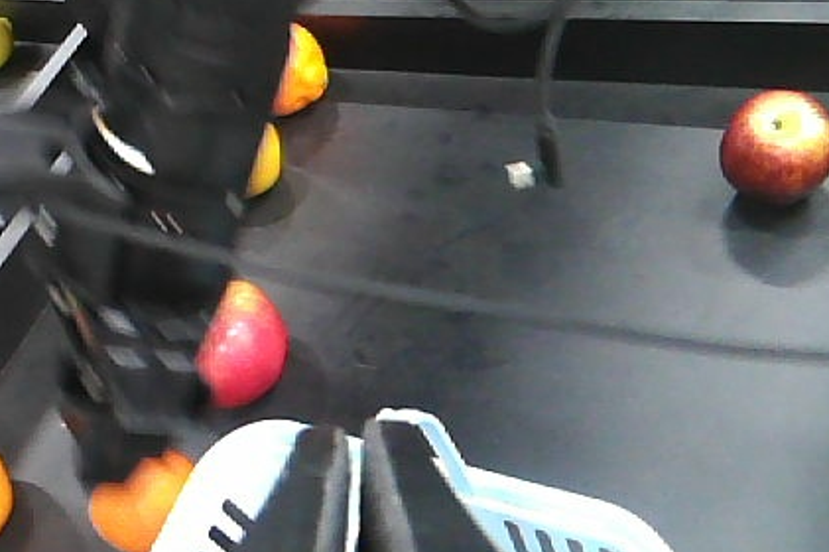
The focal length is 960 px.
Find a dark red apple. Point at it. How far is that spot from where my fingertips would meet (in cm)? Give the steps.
Where the fingertips would meet: at (359, 488), depth: about 12.0 cm
Dark red apple: at (780, 140), depth: about 65.0 cm
Forward = object depth - fingertip depth = 65.0 - 12.0 = 53.0 cm
Right of the fingertips: about 28.3 cm
Down from the fingertips: about -10.2 cm
Straight-line distance = sqrt(forward^2 + right^2 + down^2) = sqrt(53.0^2 + 28.3^2 + (-10.2)^2) = 60.9 cm
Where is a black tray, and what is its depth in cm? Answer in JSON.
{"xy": [776, 470], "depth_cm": 59.3}
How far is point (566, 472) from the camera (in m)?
0.638
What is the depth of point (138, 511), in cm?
65.3
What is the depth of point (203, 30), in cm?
34.1
